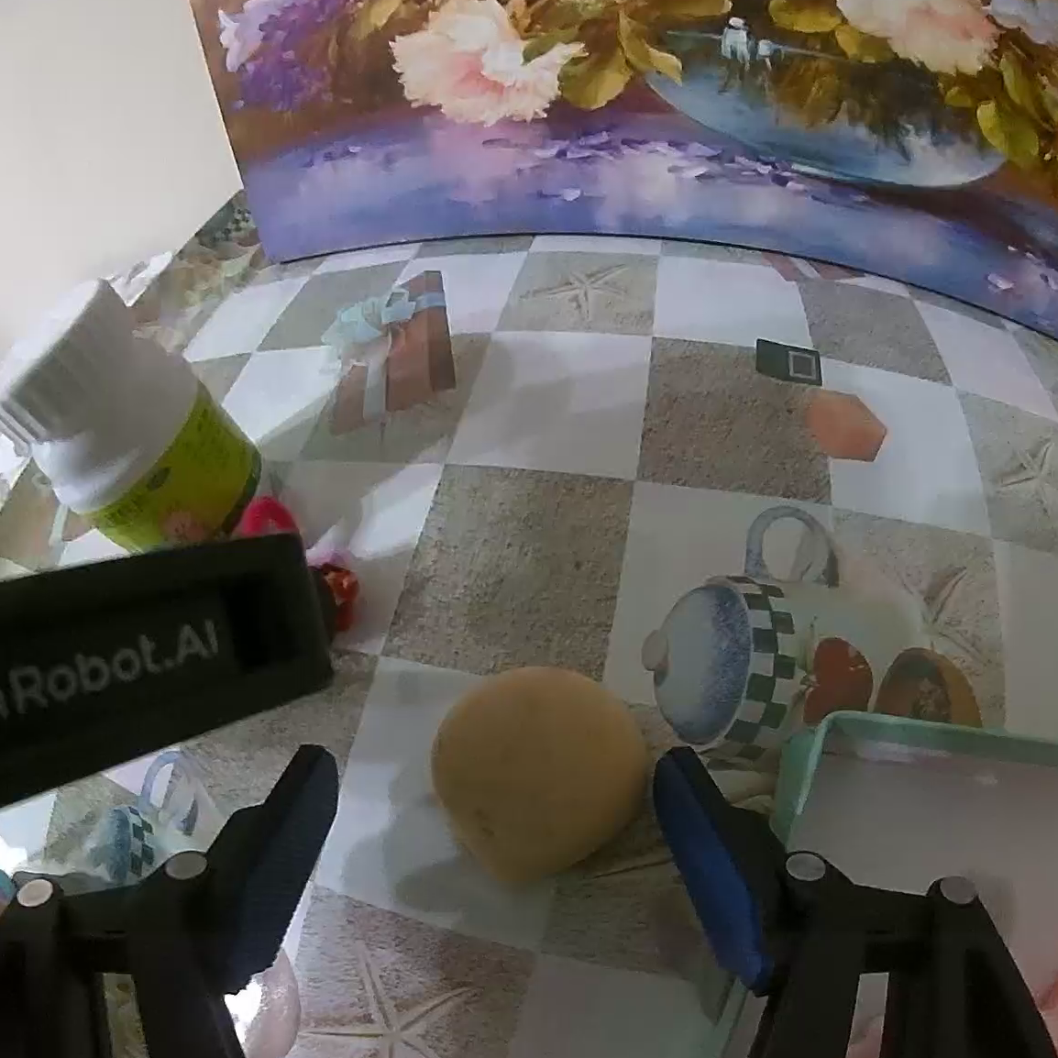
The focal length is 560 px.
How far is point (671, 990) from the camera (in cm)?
10.4
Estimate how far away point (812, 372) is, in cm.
16.4
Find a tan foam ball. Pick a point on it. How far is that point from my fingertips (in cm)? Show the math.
Where the fingertips would meet: at (496, 758), depth ~ 12.9 cm
Tan foam ball: at (540, 761), depth ~ 11.9 cm
Forward = object depth - fingertip depth = 11.9 - 12.9 = -1.0 cm
Right of the fingertips ~ 0.9 cm
Down from the fingertips ~ -0.2 cm
Straight-line distance = sqrt(forward**2 + right**2 + down**2) = sqrt((-1.0)**2 + 0.9**2 + (-0.2)**2) = 1.4 cm
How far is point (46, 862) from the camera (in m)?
0.148
